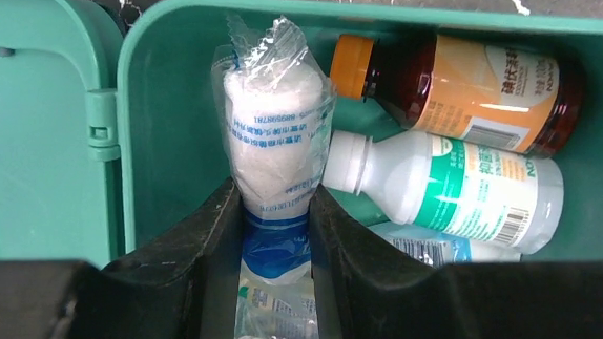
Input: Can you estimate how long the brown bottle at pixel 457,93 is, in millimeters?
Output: 99 millimeters
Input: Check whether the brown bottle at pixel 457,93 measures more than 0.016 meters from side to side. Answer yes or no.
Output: Yes
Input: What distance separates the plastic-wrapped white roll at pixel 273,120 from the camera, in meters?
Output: 0.103 meters
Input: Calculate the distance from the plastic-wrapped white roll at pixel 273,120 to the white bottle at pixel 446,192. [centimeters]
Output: 10.4 centimeters
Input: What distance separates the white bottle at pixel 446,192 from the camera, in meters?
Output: 0.173 meters
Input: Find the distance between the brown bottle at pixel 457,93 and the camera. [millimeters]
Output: 163 millimeters
